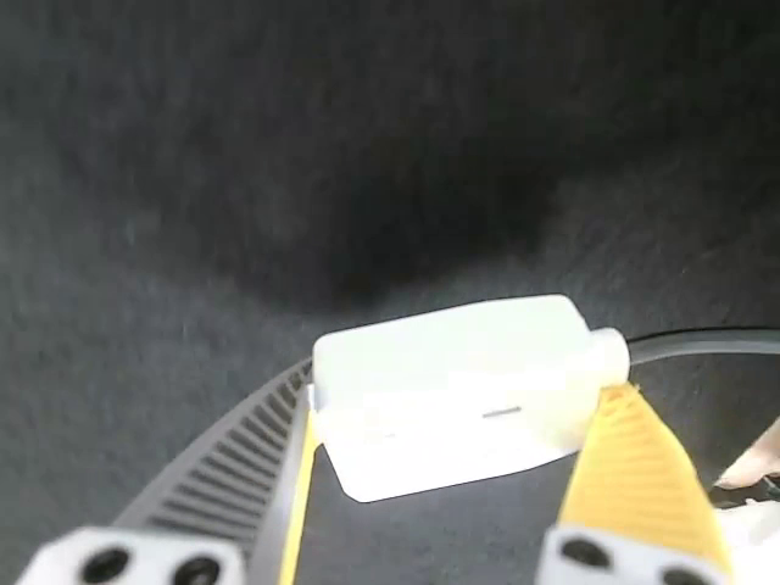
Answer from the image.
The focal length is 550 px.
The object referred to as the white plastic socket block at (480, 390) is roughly 60 millimetres long.
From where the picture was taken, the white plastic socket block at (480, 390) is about 100 millimetres away.
